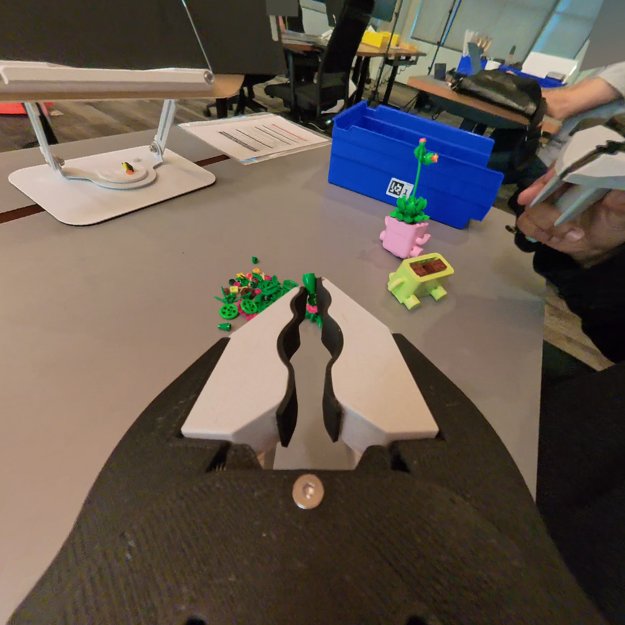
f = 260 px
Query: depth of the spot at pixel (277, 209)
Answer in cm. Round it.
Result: 42 centimetres
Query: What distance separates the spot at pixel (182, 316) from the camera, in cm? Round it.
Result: 26 centimetres
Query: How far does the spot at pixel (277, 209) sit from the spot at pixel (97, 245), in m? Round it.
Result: 0.24 metres
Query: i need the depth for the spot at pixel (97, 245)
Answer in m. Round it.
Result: 0.30 metres
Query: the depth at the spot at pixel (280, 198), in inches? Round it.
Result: 17 inches
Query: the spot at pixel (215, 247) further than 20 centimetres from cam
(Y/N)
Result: Y
